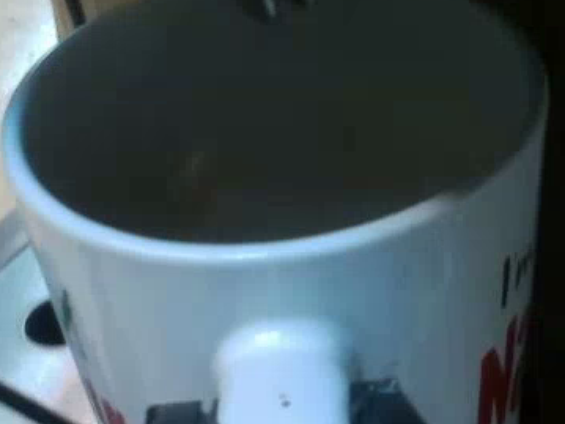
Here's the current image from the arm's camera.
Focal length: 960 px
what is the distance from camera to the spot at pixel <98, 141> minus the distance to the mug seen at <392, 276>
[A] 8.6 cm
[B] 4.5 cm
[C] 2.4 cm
B
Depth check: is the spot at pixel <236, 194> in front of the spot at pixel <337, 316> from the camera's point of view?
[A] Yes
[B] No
B
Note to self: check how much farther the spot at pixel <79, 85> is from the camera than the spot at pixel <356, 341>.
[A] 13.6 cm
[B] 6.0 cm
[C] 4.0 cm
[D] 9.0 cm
C
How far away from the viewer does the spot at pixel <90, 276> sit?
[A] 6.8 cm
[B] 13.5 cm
B
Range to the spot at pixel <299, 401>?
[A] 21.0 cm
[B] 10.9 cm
B
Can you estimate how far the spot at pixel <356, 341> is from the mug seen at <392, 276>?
1.1 cm
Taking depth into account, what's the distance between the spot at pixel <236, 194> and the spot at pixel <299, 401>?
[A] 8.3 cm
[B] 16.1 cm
A
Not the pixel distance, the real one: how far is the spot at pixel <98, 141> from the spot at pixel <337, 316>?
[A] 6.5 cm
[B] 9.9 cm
A
